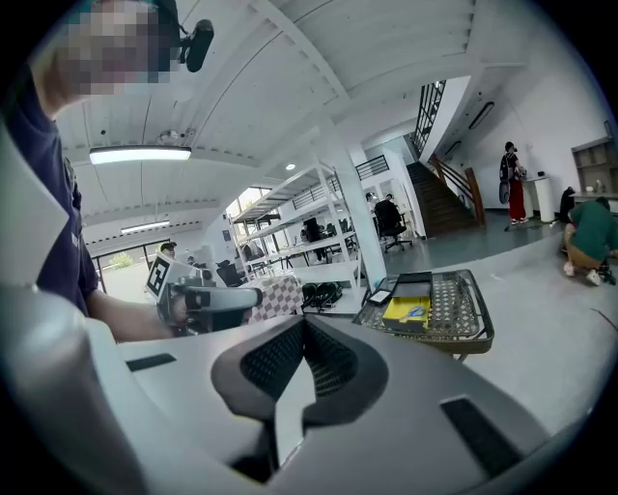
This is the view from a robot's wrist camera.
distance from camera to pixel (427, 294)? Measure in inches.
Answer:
22.3 in
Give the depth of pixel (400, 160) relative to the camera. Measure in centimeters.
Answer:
280.5 cm
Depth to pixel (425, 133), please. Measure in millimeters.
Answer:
3614 mm
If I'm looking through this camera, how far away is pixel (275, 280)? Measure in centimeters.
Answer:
162.3 cm
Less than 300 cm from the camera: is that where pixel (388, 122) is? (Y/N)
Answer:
N
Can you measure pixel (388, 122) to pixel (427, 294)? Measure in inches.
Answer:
301.7 in
